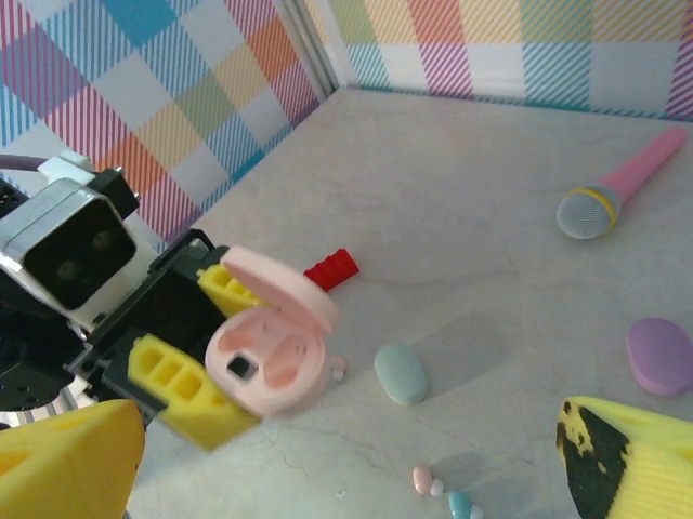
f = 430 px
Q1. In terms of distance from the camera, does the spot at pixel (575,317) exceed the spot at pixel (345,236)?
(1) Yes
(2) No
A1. (2)

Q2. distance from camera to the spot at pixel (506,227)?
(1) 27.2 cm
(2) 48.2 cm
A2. (2)

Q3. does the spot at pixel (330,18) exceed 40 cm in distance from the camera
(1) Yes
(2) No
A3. (1)

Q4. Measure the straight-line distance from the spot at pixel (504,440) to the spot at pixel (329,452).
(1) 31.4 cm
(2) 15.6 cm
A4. (2)

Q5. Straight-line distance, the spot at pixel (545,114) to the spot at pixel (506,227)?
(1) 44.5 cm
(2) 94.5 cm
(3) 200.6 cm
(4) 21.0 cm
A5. (4)

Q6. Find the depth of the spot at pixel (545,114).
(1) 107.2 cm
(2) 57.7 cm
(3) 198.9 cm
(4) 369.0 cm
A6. (2)

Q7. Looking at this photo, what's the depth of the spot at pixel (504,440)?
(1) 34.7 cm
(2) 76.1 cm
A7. (1)

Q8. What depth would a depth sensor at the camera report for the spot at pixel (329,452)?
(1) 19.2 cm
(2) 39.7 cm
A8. (2)

